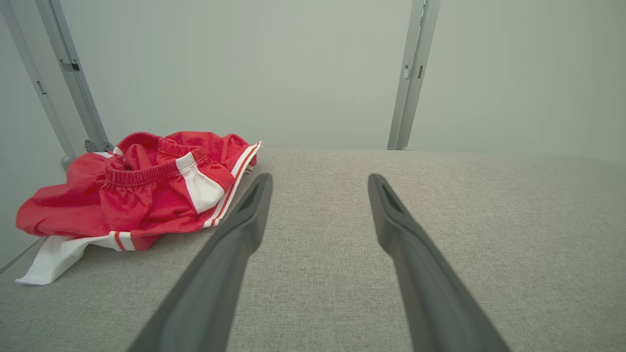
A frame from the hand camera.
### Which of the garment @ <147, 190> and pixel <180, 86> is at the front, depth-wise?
the garment @ <147, 190>

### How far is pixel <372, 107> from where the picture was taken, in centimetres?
about 62.2 cm

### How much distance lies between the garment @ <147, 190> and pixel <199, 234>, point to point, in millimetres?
about 70 mm

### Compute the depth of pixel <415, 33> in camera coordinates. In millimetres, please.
about 533 mm

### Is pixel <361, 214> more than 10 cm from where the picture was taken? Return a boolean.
true

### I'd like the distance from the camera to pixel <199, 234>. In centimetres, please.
about 26.2 cm

